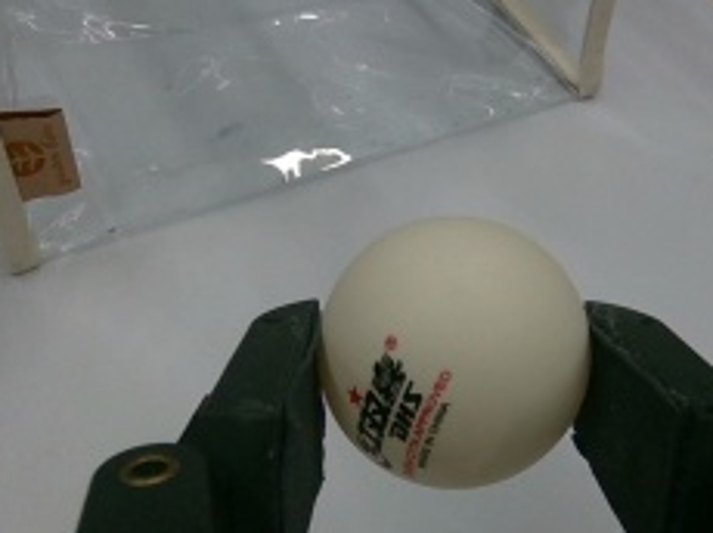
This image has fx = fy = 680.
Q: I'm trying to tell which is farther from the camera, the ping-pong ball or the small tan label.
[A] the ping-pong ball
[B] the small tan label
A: [B] the small tan label
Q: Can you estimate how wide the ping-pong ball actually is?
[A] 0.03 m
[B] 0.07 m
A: [A] 0.03 m
